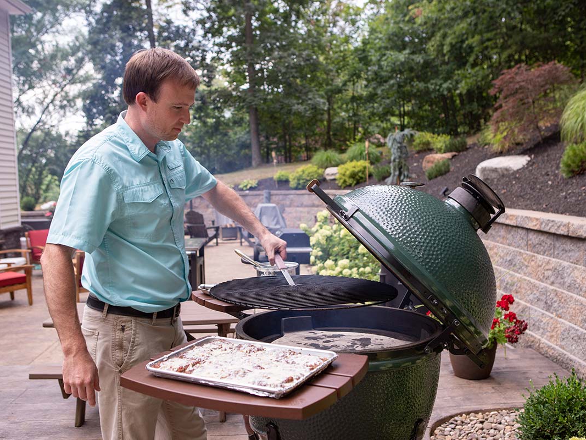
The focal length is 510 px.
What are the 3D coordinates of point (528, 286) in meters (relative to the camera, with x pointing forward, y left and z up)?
(4.13, -1.89, -0.53)

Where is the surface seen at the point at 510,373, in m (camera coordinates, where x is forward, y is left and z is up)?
(3.59, -1.52, -1.07)

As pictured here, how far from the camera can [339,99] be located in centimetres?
1906

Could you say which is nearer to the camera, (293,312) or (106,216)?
(106,216)

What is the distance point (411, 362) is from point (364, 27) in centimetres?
1992

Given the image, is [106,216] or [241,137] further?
[241,137]

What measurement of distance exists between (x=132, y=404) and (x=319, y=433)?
0.65m

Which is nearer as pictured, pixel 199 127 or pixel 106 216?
pixel 106 216

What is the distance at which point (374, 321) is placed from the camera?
2.22 metres

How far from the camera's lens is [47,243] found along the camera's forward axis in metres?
1.53

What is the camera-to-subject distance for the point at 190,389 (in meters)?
1.24

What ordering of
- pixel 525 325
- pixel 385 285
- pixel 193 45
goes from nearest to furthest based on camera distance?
pixel 385 285 → pixel 525 325 → pixel 193 45

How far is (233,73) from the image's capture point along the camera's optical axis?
63.2 feet

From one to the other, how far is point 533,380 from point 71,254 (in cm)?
310

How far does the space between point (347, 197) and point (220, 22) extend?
1805 centimetres

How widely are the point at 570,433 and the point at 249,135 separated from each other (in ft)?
60.5

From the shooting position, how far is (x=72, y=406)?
3.32 meters

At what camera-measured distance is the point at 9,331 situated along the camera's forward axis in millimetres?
5431

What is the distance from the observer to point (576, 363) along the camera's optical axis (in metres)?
3.46

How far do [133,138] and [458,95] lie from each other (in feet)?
44.5

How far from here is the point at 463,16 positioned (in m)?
10.2

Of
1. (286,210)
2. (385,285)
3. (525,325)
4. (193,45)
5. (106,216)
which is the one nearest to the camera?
(106,216)

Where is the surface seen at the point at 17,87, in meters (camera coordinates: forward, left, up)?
(21.55, 11.52, 5.55)
